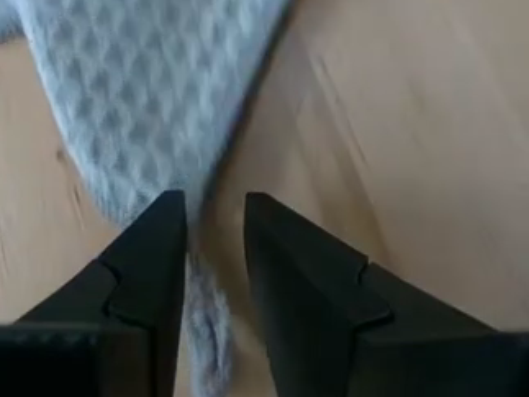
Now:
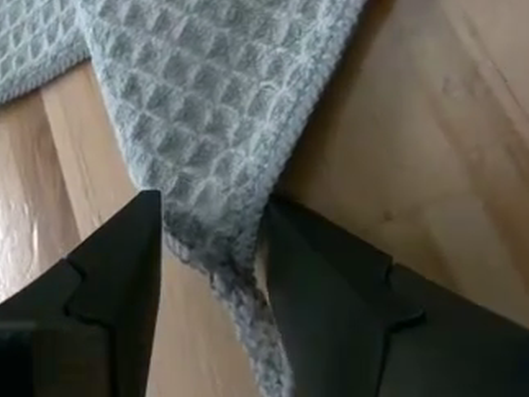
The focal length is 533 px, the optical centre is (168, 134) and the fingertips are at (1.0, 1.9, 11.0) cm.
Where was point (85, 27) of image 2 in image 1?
[27, 10]
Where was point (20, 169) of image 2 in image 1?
out of view
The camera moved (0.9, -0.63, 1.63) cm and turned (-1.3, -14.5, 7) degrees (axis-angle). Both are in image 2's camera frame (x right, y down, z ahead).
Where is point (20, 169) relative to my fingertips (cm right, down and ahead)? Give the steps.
Same point in image 1: out of view, so can't triangulate
Depth ~ 16.2 cm
Right of the camera = (x - centre x) * depth / focal length = (20 - 168) * 16.2 / 533 = -4.5 cm
Down from the camera = (y - centre y) * depth / focal length = (169 - 134) * 16.2 / 533 = 1.1 cm
Offset = (right, down, depth) - fingertips = (-4.5, 1.1, 16.2) - (1.0, 1.9, 11.0) = (-5.5, -0.8, 5.2) cm
Between the fingers? no
